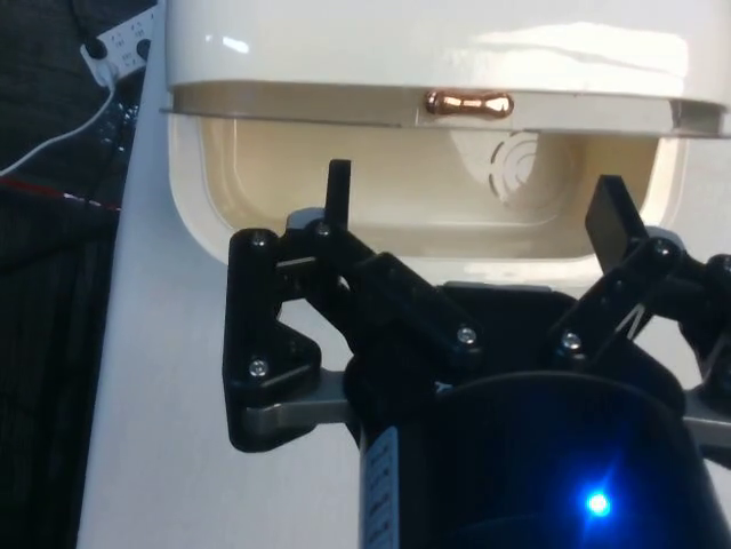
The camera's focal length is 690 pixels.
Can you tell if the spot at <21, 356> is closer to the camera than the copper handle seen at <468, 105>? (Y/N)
N
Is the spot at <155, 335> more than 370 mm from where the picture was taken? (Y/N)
Y
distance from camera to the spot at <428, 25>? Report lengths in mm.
It's about 334 mm away.
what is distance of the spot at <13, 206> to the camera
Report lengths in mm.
1400 mm, roughly.
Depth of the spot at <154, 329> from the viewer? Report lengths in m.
The camera is 0.633 m from the spot at <154, 329>.
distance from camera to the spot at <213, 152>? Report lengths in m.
About 0.507 m from the camera.
